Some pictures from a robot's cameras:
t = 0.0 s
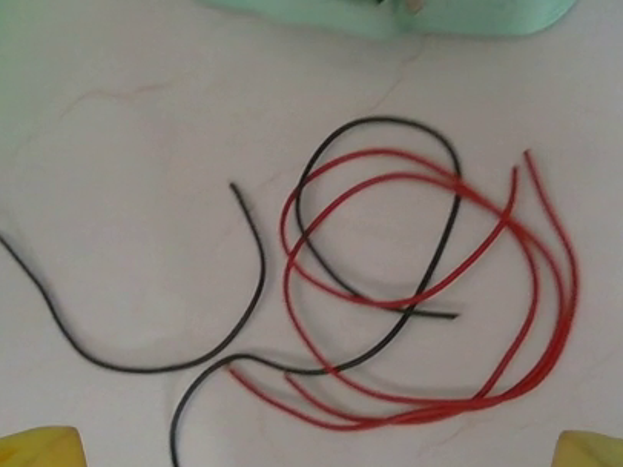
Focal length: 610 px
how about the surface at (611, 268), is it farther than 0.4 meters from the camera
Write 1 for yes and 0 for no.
0
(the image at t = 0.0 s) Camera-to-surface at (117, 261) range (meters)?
Roughly 0.368 meters from the viewpoint.
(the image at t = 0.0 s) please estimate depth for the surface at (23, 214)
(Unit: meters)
Its depth is about 0.402 meters.
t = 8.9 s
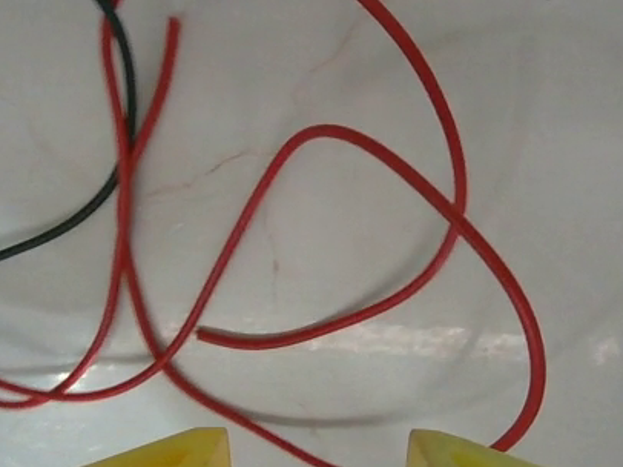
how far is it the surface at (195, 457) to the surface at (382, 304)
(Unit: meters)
Roughly 0.105 meters in a straight line.
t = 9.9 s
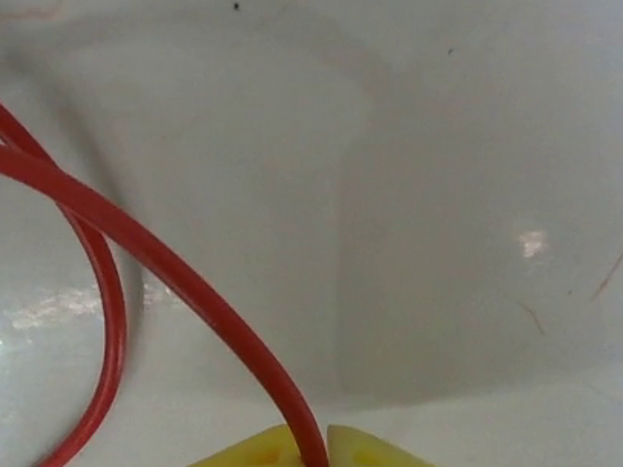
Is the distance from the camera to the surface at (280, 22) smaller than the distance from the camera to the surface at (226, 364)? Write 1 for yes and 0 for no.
1
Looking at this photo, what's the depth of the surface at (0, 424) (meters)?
It's roughly 0.105 meters from the lens.
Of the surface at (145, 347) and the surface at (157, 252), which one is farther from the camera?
The surface at (145, 347) is further away.
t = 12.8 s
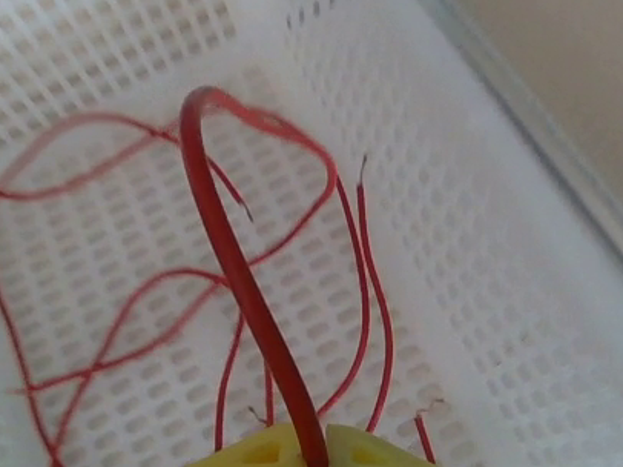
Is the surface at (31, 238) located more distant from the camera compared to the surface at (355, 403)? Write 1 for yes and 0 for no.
1
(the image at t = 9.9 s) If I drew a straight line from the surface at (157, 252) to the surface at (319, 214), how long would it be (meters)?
That's roughly 0.025 meters.
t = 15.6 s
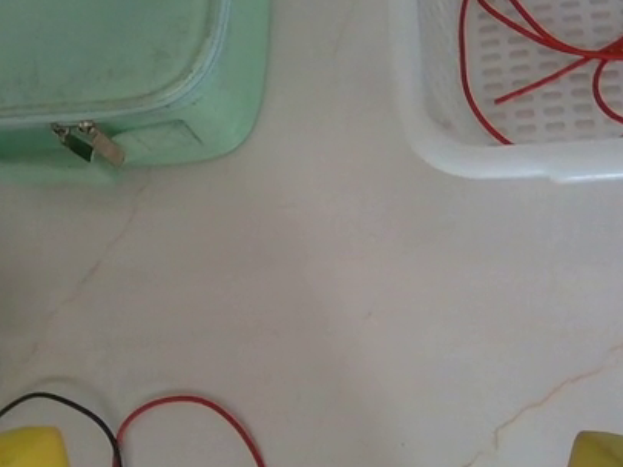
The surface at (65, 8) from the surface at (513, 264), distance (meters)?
About 0.286 meters, straight-line.
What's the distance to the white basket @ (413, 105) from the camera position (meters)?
Roughly 0.258 meters.
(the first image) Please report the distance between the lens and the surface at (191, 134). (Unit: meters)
Approximately 0.372 meters.
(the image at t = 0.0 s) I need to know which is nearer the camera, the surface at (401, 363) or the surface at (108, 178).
The surface at (401, 363) is in front.
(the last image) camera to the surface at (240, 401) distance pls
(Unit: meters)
Around 0.348 meters.
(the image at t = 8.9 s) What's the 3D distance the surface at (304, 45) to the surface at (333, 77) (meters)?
Just about 0.011 meters.
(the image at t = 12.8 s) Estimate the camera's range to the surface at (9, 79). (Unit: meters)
Close to 0.294 meters.
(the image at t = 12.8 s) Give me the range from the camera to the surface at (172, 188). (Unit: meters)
Close to 0.312 meters.
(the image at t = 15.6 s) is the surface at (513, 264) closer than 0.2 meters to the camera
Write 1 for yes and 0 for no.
0
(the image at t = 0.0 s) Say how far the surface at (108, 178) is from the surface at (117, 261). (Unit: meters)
Estimated: 0.056 meters.
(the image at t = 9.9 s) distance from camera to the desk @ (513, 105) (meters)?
0.079 meters, roughly.
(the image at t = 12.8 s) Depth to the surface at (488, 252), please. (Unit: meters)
It's roughly 0.220 meters from the lens.
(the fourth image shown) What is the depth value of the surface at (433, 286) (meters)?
The surface at (433, 286) sits about 0.266 meters away.
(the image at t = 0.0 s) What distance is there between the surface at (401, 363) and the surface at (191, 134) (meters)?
About 0.187 meters apart.
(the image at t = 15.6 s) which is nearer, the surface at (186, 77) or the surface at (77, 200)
Should be the surface at (186, 77).
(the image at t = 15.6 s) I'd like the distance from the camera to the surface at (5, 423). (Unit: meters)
0.376 meters, roughly.
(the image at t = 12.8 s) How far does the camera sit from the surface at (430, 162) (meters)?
Roughly 0.234 meters.
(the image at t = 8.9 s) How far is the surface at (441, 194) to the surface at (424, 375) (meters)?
Roughly 0.056 meters.
